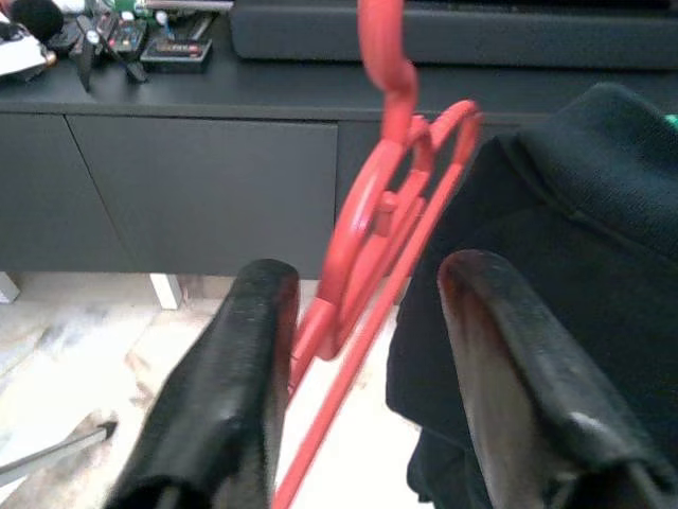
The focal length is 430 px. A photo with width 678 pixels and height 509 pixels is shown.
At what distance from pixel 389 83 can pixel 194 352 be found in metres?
0.063

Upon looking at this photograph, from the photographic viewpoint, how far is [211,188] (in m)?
0.665

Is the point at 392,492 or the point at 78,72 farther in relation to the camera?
the point at 392,492

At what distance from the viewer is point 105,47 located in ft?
2.168

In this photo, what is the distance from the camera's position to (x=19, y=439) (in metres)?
0.793

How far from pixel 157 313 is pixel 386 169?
1006 millimetres

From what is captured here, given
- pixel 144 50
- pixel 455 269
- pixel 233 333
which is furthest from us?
pixel 144 50

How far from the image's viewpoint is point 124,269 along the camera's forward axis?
799mm

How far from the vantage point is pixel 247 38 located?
2.150 feet

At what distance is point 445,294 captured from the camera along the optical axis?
0.332ft

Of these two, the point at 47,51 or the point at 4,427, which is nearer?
the point at 47,51

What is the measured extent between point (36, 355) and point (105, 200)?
0.463 meters

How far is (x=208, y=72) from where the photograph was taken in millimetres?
648

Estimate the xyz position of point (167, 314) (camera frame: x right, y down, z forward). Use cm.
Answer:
(-41.0, 13.8, 99.7)

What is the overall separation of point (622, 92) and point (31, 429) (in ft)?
3.364

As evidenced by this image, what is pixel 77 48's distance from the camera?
663 mm

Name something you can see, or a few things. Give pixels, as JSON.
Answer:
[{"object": "red hanger", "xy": [387, 228]}]

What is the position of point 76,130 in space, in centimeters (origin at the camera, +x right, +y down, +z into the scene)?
(-37.5, -17.3, 59.8)
